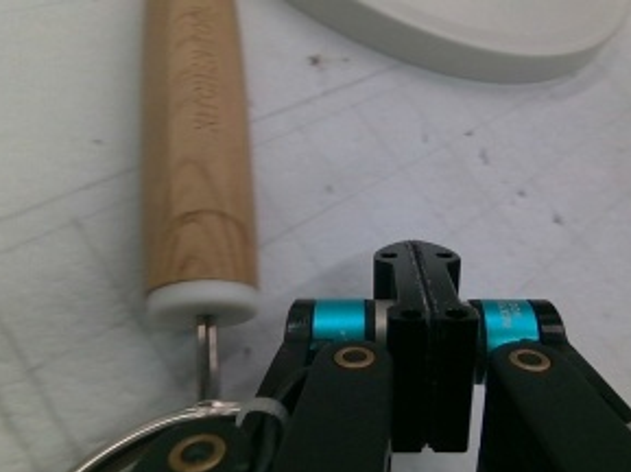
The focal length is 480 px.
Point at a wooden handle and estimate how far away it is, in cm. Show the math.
Pixel: (197, 154)
Opposite edges: (142, 146), (246, 140)
Size in pixels = sqrt((246 - 142)^2 + (146 - 140)^2) = 104 px
True size ≈ 2.2 cm
Distance = focal length * true size / size in pixels = 480 * 2.2 / 104 = 10.2 cm
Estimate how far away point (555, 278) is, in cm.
14.1
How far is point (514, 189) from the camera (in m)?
0.150
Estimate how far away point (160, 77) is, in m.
0.106
